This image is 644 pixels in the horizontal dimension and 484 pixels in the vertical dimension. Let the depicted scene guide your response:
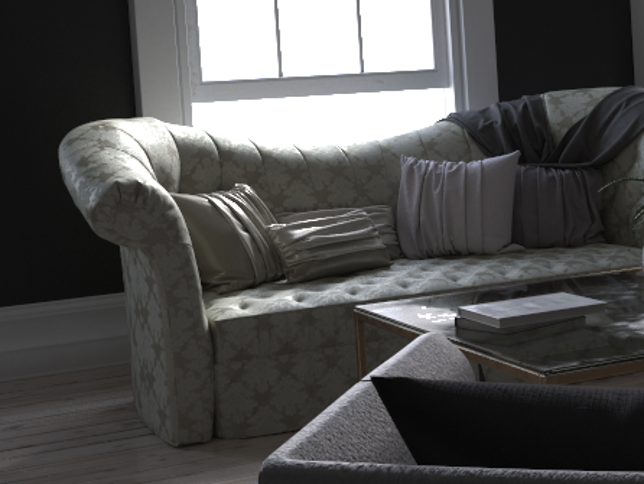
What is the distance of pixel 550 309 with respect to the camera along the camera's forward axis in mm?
3091

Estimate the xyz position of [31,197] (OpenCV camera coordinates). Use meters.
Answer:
(-1.30, -0.21, 5.91)

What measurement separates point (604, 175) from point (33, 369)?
8.90ft

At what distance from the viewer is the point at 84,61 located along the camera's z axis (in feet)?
19.5

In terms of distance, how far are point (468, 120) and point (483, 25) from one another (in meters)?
0.75

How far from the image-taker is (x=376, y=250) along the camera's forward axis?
5.27 meters

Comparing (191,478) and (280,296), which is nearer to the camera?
(191,478)

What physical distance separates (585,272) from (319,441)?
379 cm

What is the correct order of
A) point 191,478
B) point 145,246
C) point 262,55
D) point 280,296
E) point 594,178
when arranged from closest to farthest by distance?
1. point 191,478
2. point 145,246
3. point 280,296
4. point 594,178
5. point 262,55

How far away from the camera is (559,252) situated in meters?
5.43

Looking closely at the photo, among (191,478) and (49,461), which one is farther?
(49,461)

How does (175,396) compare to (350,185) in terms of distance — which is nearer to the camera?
(175,396)

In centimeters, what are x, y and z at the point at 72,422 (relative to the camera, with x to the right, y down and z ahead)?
(-94, 68, 502)

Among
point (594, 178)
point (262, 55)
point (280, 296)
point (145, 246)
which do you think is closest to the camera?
point (145, 246)

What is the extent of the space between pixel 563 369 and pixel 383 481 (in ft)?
4.97

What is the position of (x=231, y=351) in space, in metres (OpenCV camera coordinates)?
(-0.31, 0.38, 4.56)

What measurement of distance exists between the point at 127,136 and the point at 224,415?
1.17 metres

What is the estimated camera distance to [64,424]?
16.4 ft

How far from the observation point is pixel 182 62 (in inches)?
235

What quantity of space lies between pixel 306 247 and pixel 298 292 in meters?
0.30

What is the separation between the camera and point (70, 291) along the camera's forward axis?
6.00 metres

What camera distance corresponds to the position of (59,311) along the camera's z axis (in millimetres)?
5975

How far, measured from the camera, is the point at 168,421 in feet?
14.9
